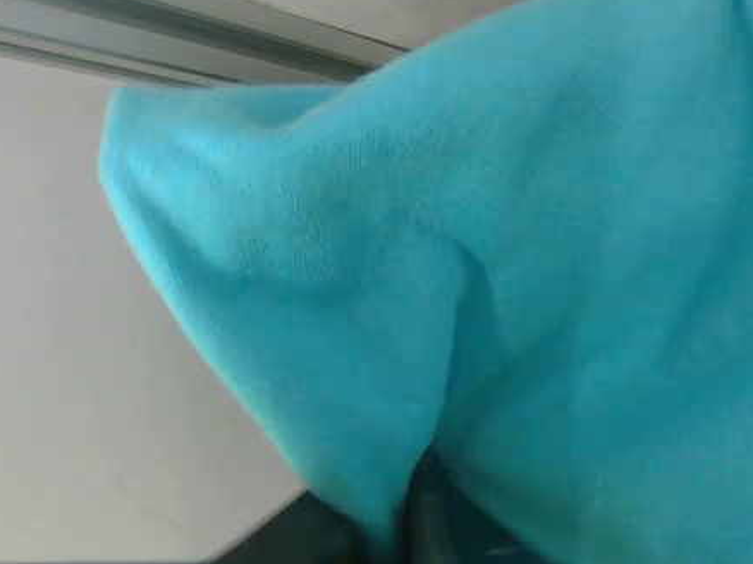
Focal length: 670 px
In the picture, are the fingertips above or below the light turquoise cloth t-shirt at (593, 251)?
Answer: In the picture, the fingertips are below the light turquoise cloth t-shirt at (593, 251).
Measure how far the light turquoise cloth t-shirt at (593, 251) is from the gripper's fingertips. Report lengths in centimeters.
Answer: That's about 6.1 cm.
